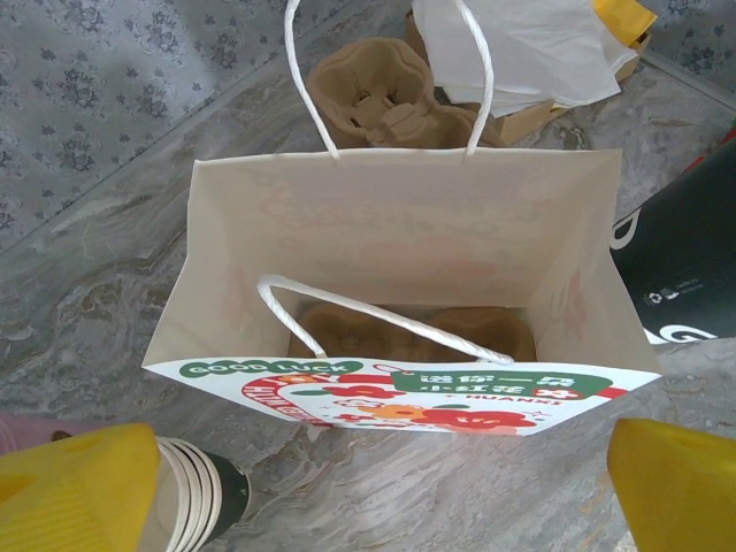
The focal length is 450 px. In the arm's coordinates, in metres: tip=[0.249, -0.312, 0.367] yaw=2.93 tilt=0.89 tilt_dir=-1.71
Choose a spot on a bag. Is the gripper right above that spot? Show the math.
Bag: at (403, 219)
Going straight down, the gripper lands at: (415, 479)
Offset right in the picture ≈ 0.002 m
Offset up in the picture ≈ 0.145 m
Picture right, in the arm's axes = (cos(yaw), sin(yaw)) = (cos(2.93), sin(2.93)) = (-0.978, 0.210)
Picture up, in the arm's axes = (-sin(yaw), cos(yaw)) = (-0.210, -0.978)
Move = offset right * picture right + offset up * picture up = 0.002 * (-0.978, 0.210) + 0.145 * (-0.210, -0.978) = (-0.032, -0.141) m
New position = tip + move = (0.249, -0.312) + (-0.032, -0.141) = (0.217, -0.453) m
Distance to move = sqrt((-0.032)^2 + (-0.141)^2) = 0.145 m
Lined up (within 0.02 m)? 0.145 >= 0.02, so no
